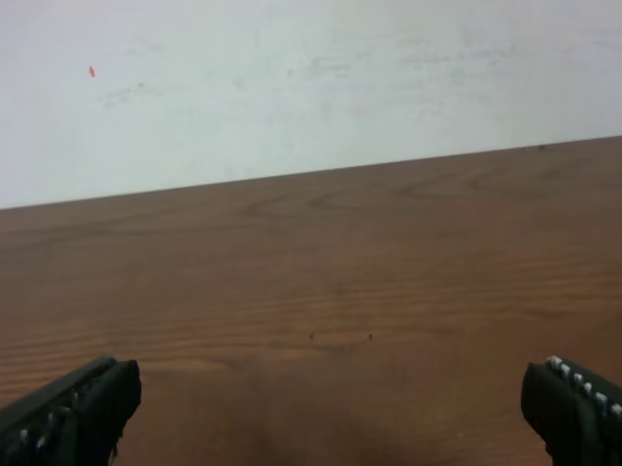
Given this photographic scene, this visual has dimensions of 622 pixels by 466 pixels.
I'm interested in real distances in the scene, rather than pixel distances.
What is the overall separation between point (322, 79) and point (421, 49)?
138 millimetres

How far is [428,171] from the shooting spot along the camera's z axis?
585 mm

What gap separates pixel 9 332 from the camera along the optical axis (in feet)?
1.258

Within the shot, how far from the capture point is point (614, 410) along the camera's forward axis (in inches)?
2.68

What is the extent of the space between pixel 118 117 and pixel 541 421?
603 mm

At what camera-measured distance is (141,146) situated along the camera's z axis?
1.940 feet

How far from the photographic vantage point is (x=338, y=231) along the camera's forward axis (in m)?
0.472

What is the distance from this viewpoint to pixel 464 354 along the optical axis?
11.98 inches

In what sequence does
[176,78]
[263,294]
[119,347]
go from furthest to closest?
[176,78]
[263,294]
[119,347]

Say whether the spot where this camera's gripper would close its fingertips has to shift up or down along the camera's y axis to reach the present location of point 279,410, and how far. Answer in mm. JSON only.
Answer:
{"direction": "down", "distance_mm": 85}

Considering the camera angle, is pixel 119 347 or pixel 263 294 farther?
pixel 263 294

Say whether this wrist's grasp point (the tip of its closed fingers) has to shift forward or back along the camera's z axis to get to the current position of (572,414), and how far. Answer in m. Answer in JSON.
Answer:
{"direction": "back", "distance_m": 0.019}

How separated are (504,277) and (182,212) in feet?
1.280

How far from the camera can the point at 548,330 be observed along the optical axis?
0.315 m

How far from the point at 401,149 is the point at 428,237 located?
216 millimetres

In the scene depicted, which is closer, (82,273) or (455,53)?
(82,273)

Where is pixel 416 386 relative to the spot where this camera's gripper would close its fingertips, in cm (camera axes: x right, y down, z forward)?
(6.9, 7.2, 19.1)

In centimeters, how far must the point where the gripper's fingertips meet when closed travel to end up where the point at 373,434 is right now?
19.1

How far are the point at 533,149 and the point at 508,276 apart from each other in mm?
333

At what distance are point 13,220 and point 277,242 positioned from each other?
38.3 centimetres

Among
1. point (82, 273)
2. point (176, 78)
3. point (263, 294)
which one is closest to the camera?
point (263, 294)

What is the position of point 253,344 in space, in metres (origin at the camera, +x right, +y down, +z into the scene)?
(-0.045, 0.089, 0.336)

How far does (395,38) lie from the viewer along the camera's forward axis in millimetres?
543

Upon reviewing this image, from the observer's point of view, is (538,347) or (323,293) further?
(323,293)

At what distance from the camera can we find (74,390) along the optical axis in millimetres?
76

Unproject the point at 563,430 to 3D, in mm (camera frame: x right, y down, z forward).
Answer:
(50, 39, 80)

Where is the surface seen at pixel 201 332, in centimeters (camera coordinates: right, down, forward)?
(-9.1, 8.3, 35.6)
